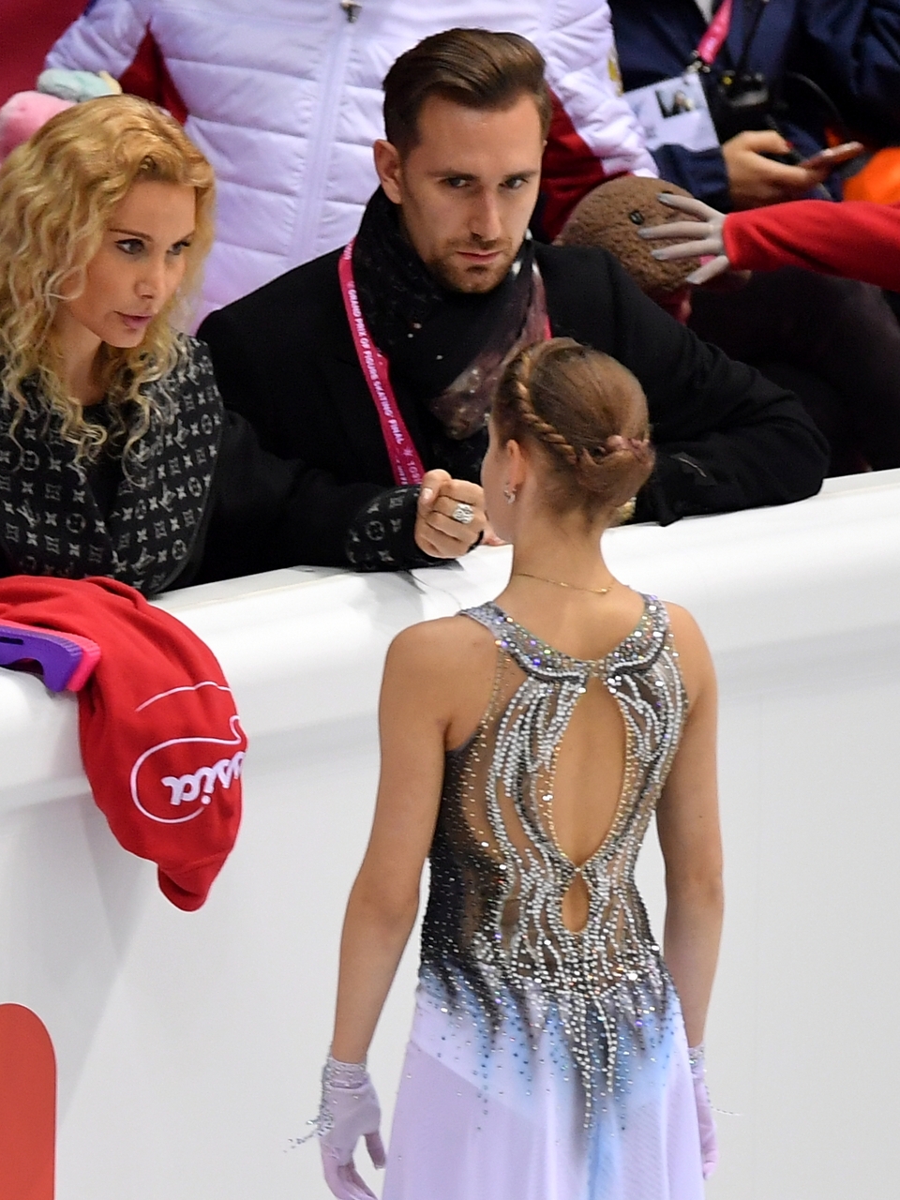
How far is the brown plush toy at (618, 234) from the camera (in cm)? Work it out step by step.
Edges: (564, 224), (689, 296)
Actual size ≈ 14.7 cm
Apparent size = √((689 - 564)² + (296 - 224)²) = 144 px
Focal length ≈ 19610 px
Distance from the camera = focal length × actual size / apparent size = 19610 × 14.7 / 144 = 2001.9 cm
